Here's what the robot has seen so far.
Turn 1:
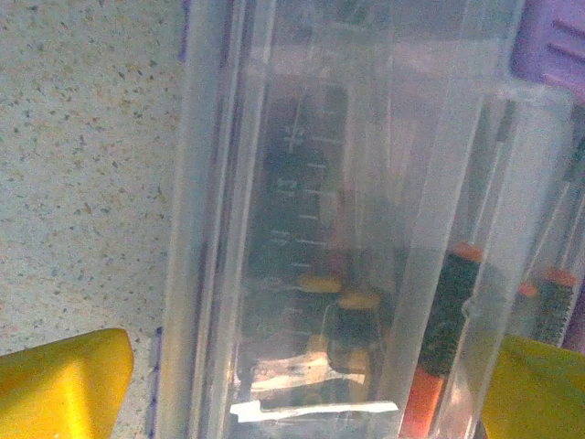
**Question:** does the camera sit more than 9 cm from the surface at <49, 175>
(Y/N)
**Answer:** Y.

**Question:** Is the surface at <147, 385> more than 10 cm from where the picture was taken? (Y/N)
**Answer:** Y.

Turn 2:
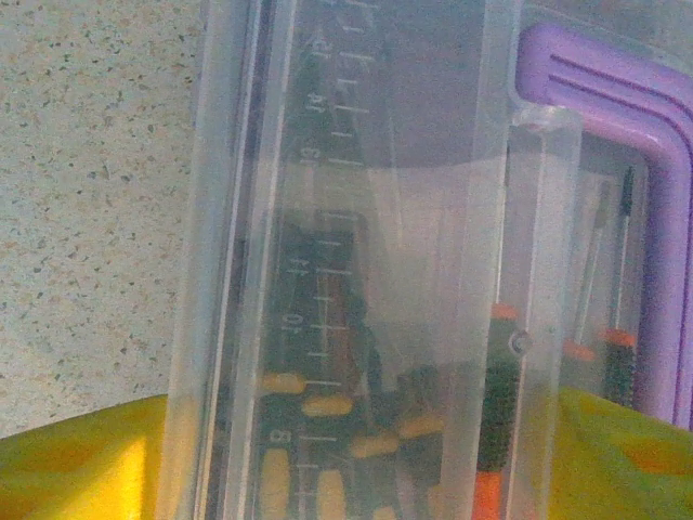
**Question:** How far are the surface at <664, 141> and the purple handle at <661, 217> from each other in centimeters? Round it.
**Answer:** 2 cm.

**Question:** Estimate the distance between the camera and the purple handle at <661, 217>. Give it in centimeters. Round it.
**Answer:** 11 cm.

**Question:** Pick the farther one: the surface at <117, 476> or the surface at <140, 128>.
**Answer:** The surface at <140, 128>.

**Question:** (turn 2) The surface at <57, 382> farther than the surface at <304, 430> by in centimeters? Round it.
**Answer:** 12 cm.

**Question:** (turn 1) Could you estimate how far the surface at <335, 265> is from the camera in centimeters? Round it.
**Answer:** 20 cm.

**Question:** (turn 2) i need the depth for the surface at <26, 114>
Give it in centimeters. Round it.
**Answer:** 18 cm.

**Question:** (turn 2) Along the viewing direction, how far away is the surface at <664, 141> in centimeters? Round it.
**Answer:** 11 cm.

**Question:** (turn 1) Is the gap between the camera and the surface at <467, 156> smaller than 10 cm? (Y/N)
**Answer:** N.

